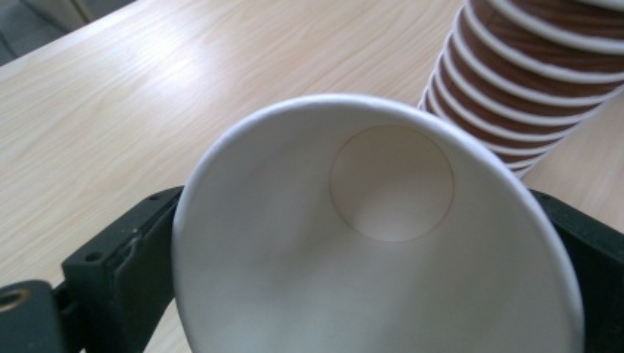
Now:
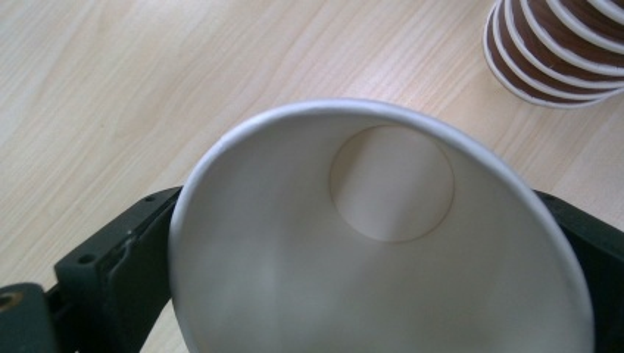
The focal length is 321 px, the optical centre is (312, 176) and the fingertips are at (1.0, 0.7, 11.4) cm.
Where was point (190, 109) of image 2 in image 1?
[159, 176]
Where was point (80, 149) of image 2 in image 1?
[43, 202]
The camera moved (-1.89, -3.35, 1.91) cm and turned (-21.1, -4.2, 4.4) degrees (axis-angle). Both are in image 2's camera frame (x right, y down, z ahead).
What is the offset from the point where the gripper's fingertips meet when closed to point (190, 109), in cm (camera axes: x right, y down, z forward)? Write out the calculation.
Match in image 1: (159, 176)
Lens distortion: small
With the camera's turn undone = (159, 176) rotated by (21.1, 4.2, -4.4) degrees = (174, 66)
Disparity in y = 66 - 109 = -43 px
Pixels from centre = 66 - 176 = -110 px
Depth = (focal length · move down - pixels from centre · move ahead) / disparity = (321 · (-3.35) - (-110) · 1.91) / (-43) = (-1075.35 - (-210.1)) / (-43) = -865.25 / (-43) = 20.1 cm
Right of the camera = (x - centre x) · depth / focal length = (190 - 312) · 20.1 / 321 = -7.6 cm
Down from the camera = (y - centre y) · depth / focal length = (109 - 176) · 20.1 / 321 = -4.2 cm
Offset = (right, down, depth) - fingertips = (-7.6, -4.2, 20.1) - (1.0, 0.7, 11.4) = (-8.6, -4.9, 8.7) cm
Between the fingers? no
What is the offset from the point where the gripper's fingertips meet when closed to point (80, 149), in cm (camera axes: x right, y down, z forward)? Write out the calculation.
Match in image 1: (43, 202)
Lens distortion: small
With the camera's turn undone = (43, 202) rotated by (21.1, 4.2, -4.4) degrees = (73, 103)
Disparity in y = 103 - 149 = -46 px
Pixels from centre = 103 - 176 = -73 px
Depth = (focal length · move down - pixels from centre · move ahead) / disparity = (321 · (-3.35) - (-73) · 1.91) / (-46) = (-1075.35 - (-139.43)) / (-46) = -935.92 / (-46) = 20.3 cm
Right of the camera ≈ -14.9 cm
Down from the camera ≈ -1.8 cm
Offset = (right, down, depth) - fingertips = (-14.9, -1.8, 20.3) - (1.0, 0.7, 11.4) = (-15.9, -2.5, 8.9) cm
Between the fingers? no
